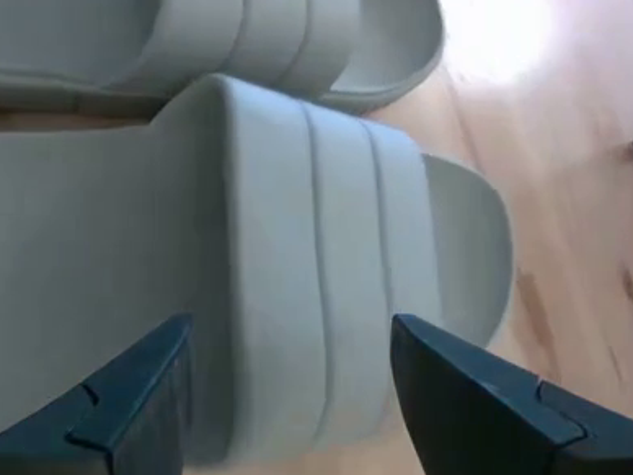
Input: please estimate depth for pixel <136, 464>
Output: About 6.2 centimetres
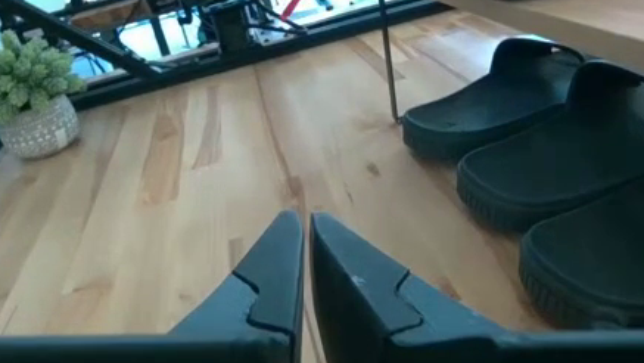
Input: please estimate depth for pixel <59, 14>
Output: About 164.9 centimetres
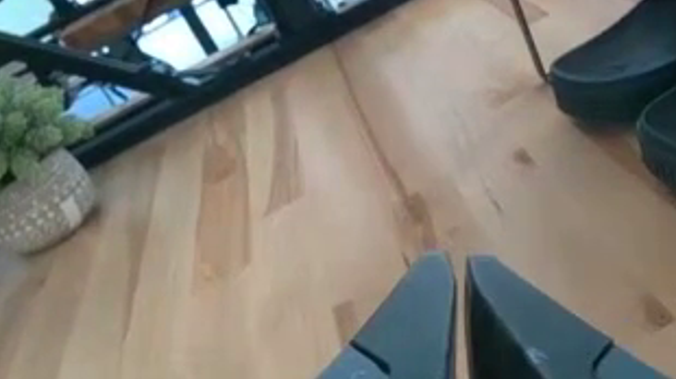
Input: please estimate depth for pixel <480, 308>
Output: About 9.0 centimetres
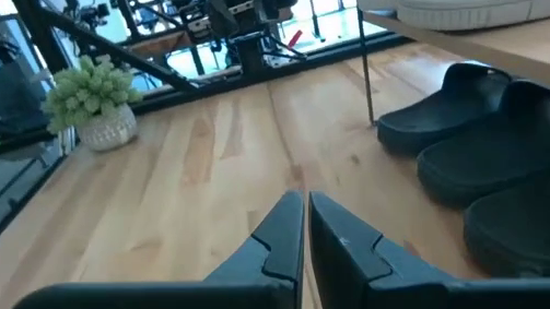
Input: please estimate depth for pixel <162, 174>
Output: About 49.0 centimetres
